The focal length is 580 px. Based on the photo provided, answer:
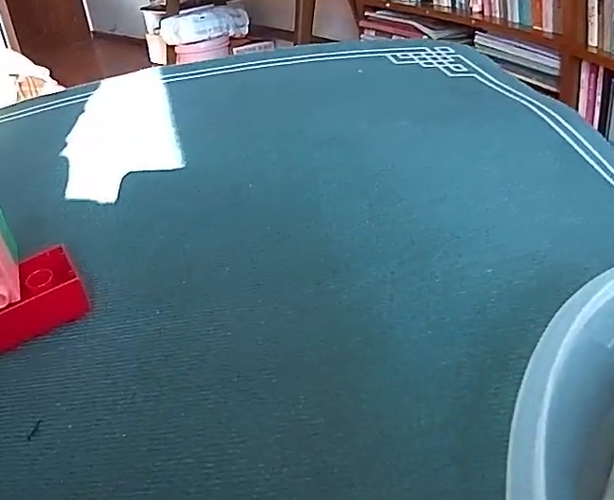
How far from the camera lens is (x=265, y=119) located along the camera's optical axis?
1.331 feet

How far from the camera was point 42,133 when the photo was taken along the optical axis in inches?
17.17

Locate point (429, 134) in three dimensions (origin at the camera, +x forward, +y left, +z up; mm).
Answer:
(377, -83, 79)

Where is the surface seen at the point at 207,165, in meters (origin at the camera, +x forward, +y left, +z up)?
(0.351, 0.059, 0.053)

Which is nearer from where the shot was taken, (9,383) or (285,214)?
(9,383)

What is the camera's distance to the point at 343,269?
25.5 centimetres

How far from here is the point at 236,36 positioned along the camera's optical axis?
105.36 inches

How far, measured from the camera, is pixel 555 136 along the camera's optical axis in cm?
37.8

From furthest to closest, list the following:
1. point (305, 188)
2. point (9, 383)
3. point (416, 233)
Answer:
point (305, 188)
point (416, 233)
point (9, 383)

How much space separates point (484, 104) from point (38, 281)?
0.342 m

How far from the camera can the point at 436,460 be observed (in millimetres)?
174

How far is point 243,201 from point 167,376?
12.8 centimetres

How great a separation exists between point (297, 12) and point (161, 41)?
1247 millimetres

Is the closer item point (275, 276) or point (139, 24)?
point (275, 276)

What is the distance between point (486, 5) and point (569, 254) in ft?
4.956

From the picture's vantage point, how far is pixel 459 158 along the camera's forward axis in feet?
1.136

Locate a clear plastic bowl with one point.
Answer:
[558, 349]

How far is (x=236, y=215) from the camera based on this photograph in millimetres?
298

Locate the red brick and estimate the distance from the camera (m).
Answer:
(28, 312), 0.219 m
